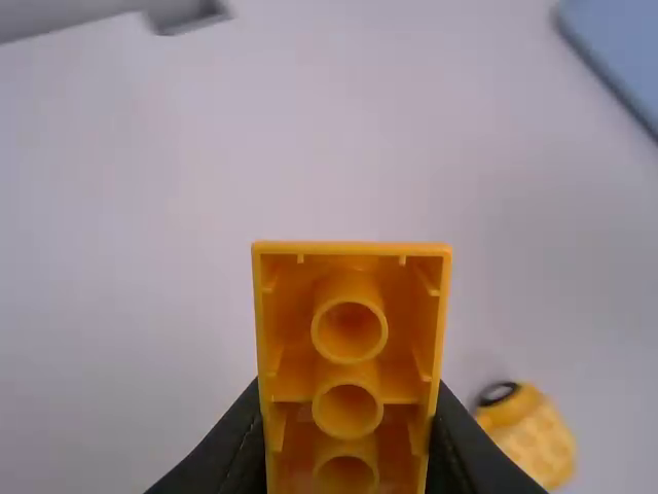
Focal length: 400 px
Estimate how far from the lens the surface at (352, 108) is. I need it in mm. Digits only. 328
Give me the direct distance from the surface at (65, 82) to the surface at (352, 108). I need it in mm. Digits only. 205
Along the viewing direction, how far away is the surface at (8, 220) (mm)? Digits only. 232
Is the camera more than 100 millimetres away from the surface at (365, 463)? Return a boolean. false
What depth would a depth sensor at the camera report for the surface at (384, 471) (mm)? Digits only. 82
The surface at (65, 82) — depth (mm)? Digits only. 270
